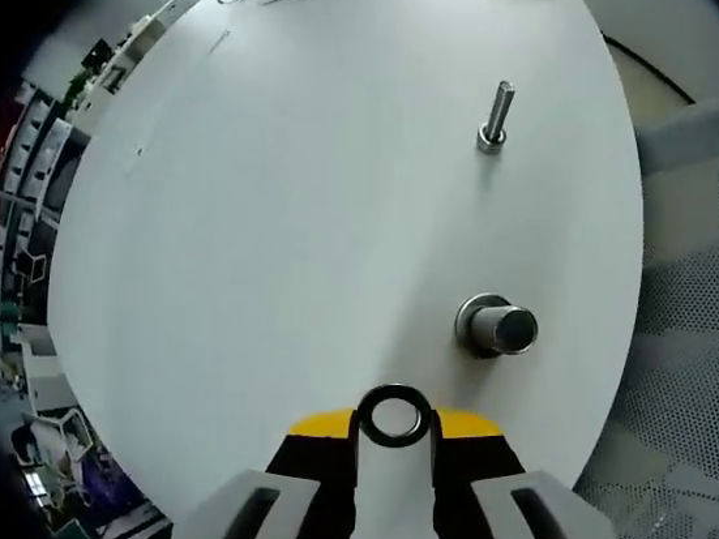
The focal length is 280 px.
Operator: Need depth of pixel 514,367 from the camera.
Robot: Approximately 14.5 cm.
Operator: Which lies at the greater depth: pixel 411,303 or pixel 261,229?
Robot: That's pixel 261,229.
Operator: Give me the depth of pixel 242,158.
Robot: Roughly 21.9 cm from the viewpoint.
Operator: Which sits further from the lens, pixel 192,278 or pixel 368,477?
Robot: Looks like pixel 192,278.
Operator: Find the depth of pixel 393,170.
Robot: 18.2 cm.
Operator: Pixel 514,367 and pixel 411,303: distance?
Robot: Around 7.9 cm, point to point.
